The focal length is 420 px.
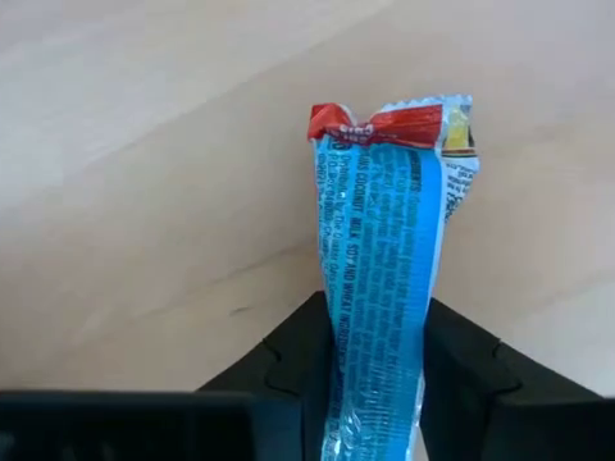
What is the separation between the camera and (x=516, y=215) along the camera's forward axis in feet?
0.396

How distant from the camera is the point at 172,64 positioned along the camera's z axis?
0.375 feet

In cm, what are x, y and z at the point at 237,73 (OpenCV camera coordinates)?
(-1.9, -4.3, 11.5)

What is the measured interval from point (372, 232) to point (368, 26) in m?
0.065

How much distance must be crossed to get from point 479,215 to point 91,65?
11.7 centimetres

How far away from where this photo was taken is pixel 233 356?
12.7 centimetres

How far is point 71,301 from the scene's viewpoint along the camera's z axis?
0.407 feet

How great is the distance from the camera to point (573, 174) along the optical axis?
0.390 feet

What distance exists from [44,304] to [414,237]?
11.1 centimetres

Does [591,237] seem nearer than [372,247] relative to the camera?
No

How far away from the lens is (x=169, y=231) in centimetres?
12.1

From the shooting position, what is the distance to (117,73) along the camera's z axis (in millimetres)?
114

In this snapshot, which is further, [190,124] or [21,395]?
[190,124]

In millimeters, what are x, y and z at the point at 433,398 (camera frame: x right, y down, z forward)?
(22, 30, 73)

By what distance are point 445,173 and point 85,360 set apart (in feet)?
0.386

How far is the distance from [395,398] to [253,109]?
0.270 ft

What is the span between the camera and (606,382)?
12.9cm

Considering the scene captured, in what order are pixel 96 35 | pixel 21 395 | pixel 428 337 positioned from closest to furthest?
pixel 21 395
pixel 428 337
pixel 96 35

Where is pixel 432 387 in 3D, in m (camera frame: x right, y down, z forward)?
(0.022, 0.028, 0.073)

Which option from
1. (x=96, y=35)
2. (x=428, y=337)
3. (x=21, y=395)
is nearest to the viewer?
(x=21, y=395)

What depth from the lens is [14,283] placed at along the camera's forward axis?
0.123 m
